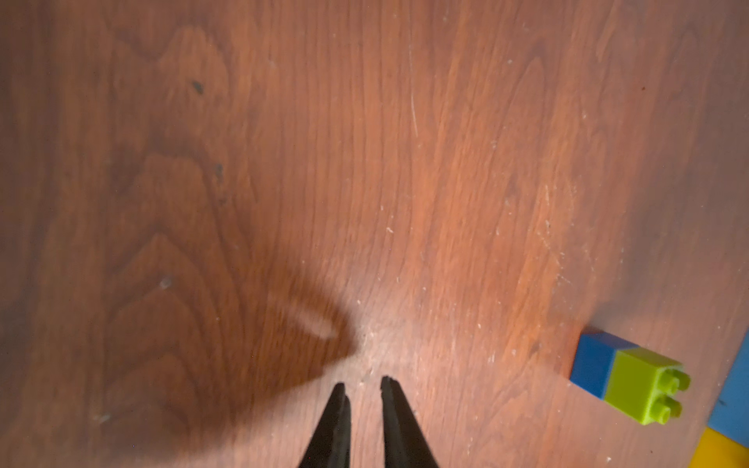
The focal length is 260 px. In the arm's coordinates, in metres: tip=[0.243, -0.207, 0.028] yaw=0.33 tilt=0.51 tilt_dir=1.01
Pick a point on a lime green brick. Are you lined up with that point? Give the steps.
Lime green brick: at (648, 377)
Spot straight below the gripper: (357, 362)
Error right in the image ≈ 0.158 m
Error up in the image ≈ -0.031 m
Image right, in the arm's axes = (cos(yaw), sin(yaw)) = (cos(0.33), sin(0.33)) = (0.946, 0.324)
Image up, in the arm's axes = (-sin(yaw), cos(yaw)) = (-0.324, 0.946)
Move = error right · image right + error up · image up = 0.158 · (0.946, 0.324) + (-0.031) · (-0.324, 0.946) = (0.160, 0.022) m
Target = tip + move = (0.243, -0.207) + (0.160, 0.022) = (0.403, -0.185) m
Distance to move = √(0.160² + 0.022²) = 0.162 m
Lined up (within 0.02 m)? 0.162 ≥ 0.02, so no
